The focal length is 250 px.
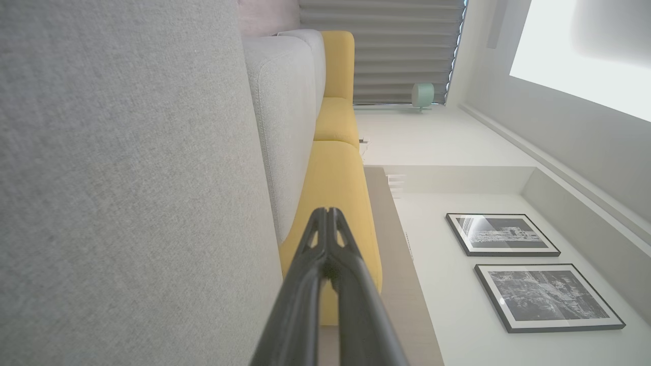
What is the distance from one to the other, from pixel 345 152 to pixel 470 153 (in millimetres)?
1413

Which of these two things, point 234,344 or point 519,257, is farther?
point 519,257

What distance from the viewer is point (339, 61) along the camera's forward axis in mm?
2648

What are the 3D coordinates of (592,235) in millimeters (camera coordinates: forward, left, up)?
(1550, -1762, -273)

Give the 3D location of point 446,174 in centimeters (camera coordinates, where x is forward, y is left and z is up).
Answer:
(210.8, -103.4, 16.4)

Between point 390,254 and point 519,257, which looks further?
point 519,257

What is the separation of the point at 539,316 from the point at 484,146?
168.6cm

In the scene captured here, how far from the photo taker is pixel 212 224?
0.243 metres

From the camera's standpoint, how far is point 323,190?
1.166 m

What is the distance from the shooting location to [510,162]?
210.2 cm

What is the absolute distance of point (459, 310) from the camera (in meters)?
1.285

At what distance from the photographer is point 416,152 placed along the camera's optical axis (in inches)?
90.22

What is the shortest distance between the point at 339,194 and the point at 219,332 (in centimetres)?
92.1

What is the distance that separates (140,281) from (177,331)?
0.208 feet

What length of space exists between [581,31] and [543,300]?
2170 millimetres

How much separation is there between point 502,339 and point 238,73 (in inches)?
60.27

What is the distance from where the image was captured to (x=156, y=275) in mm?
171

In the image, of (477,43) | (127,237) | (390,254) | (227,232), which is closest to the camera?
(127,237)

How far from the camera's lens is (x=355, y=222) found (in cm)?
98.9

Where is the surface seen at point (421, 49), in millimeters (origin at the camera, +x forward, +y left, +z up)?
(3312, -1304, 1961)

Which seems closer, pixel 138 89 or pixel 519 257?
pixel 138 89

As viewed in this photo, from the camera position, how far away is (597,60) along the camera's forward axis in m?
1.744

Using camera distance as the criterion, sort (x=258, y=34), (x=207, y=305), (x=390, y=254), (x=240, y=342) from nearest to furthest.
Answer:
(x=207, y=305), (x=240, y=342), (x=390, y=254), (x=258, y=34)
